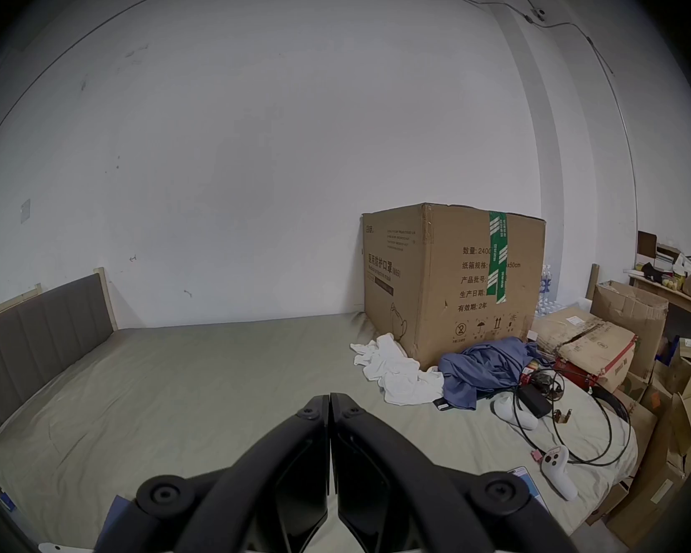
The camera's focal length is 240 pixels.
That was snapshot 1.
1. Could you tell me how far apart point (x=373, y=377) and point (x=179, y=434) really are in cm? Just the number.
54.8
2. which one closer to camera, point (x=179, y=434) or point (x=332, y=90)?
point (x=179, y=434)
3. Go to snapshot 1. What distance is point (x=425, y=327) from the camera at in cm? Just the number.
62.7
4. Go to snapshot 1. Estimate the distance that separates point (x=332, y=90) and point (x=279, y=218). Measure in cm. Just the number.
73.6
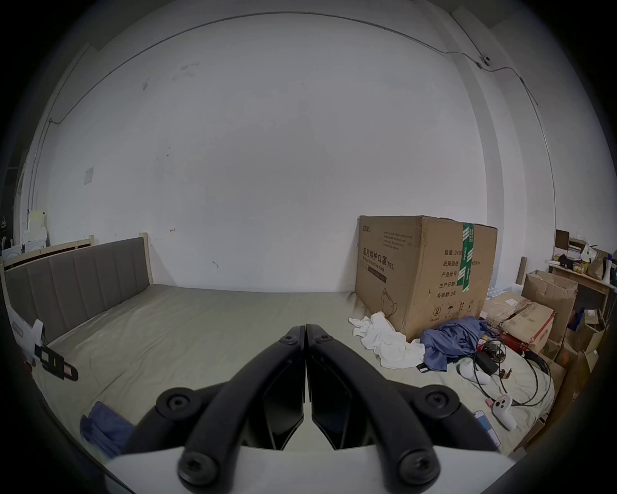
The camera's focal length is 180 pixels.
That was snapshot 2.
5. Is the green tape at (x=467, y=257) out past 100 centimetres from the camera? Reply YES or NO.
NO
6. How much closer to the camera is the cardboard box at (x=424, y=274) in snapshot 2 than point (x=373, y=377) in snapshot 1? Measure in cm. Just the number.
9.5
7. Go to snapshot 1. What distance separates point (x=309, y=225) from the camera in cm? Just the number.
111.3
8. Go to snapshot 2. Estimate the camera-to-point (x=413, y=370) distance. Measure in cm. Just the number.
44.4
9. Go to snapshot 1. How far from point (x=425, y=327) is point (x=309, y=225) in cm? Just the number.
73.6
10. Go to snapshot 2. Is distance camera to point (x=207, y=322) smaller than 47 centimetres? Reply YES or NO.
NO
